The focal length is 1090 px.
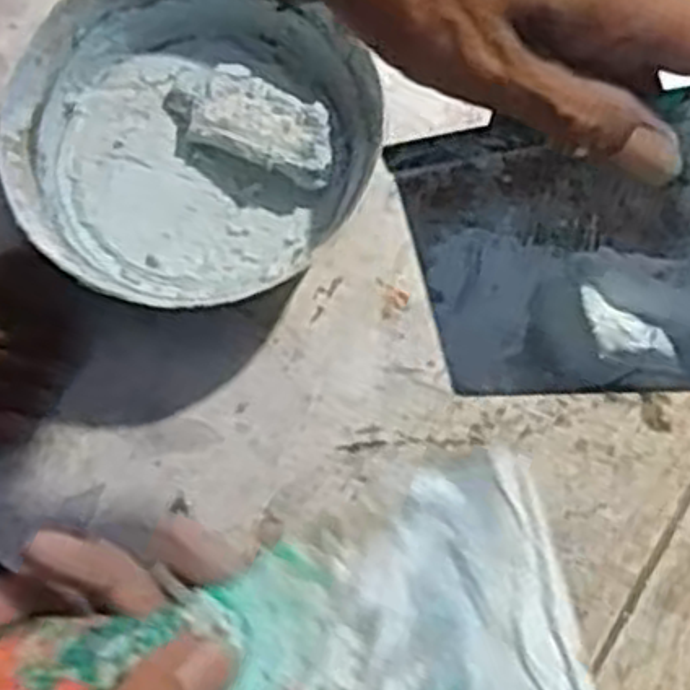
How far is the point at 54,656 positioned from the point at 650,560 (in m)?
0.338

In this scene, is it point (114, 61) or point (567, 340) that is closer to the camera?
point (567, 340)

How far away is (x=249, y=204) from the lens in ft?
1.898

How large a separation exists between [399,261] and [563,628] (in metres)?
0.290

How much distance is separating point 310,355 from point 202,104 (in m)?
0.144

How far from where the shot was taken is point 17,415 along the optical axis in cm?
55.4

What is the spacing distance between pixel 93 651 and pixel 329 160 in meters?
0.305

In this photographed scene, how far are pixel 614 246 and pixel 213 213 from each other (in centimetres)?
29.6

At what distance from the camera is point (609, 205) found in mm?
323

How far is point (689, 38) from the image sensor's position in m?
0.280

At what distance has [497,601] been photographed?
0.326 m

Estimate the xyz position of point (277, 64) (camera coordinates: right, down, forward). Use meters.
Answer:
(-0.038, -0.158, 0.596)

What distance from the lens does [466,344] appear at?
0.369 meters

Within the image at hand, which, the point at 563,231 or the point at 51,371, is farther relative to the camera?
the point at 51,371

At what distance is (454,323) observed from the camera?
1.211ft

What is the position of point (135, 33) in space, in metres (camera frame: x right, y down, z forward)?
(-0.115, -0.171, 0.580)

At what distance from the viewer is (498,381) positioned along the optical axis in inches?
14.53

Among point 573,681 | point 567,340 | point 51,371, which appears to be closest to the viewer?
point 573,681

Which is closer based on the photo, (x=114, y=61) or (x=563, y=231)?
(x=563, y=231)

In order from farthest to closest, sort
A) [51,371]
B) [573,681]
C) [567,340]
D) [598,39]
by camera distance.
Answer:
[51,371]
[567,340]
[573,681]
[598,39]

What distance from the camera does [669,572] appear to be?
1.831ft

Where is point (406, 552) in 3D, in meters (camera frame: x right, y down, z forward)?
(0.018, 0.061, 0.336)

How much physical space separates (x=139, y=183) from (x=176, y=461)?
0.147m
